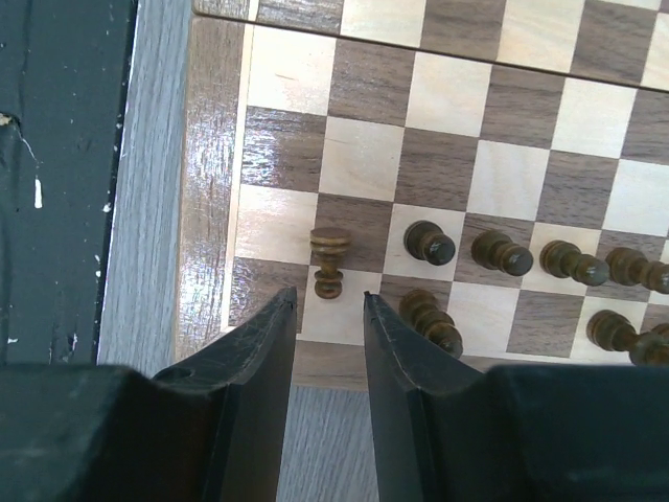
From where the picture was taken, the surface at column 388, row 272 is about 17.0 centimeters away.
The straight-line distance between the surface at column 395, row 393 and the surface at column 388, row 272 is 10.2 centimeters.
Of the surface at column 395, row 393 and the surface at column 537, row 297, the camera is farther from the surface at column 537, row 297.
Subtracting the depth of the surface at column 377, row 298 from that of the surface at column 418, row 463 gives -7.3 centimeters.
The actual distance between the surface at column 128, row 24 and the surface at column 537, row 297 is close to 20.9 centimeters.
